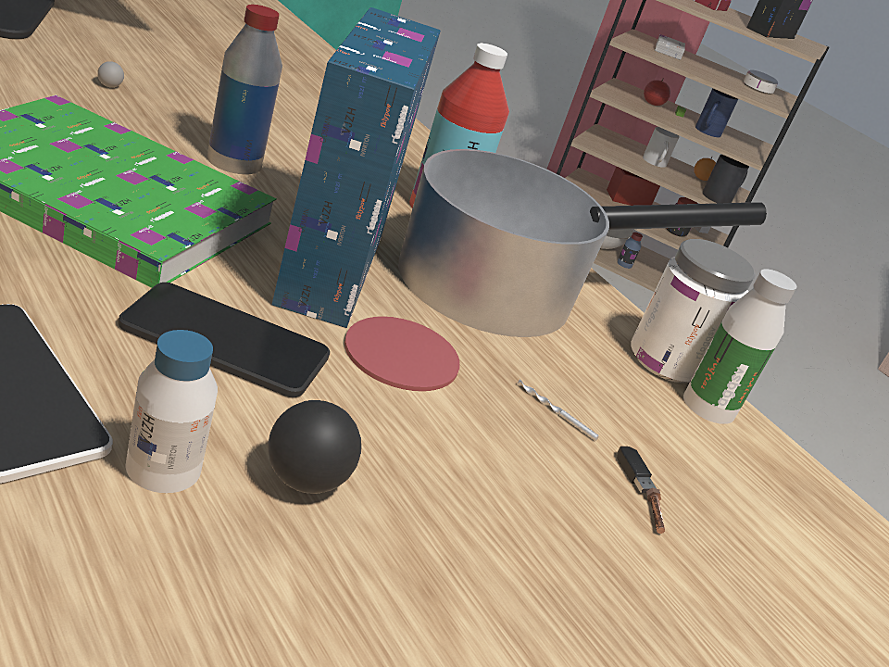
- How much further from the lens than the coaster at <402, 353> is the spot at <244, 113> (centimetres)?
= 15.1
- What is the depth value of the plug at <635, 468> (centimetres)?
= 69.8
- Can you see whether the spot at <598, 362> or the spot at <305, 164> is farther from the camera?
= spot at <598, 362>
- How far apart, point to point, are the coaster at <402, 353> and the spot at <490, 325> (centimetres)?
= 10.1
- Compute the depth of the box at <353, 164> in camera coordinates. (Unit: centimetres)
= 68.8
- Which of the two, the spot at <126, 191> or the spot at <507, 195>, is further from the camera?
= spot at <507, 195>
